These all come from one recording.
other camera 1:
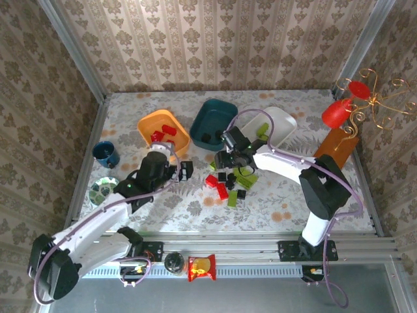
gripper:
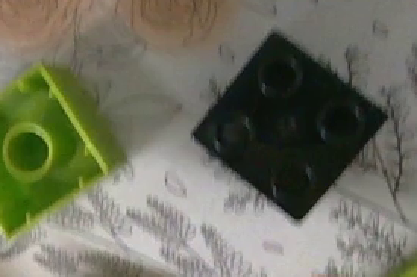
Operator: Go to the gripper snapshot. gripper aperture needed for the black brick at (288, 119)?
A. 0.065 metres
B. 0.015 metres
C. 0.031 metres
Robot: C
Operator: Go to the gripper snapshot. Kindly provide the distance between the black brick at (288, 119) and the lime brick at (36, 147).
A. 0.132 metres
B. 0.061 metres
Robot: B
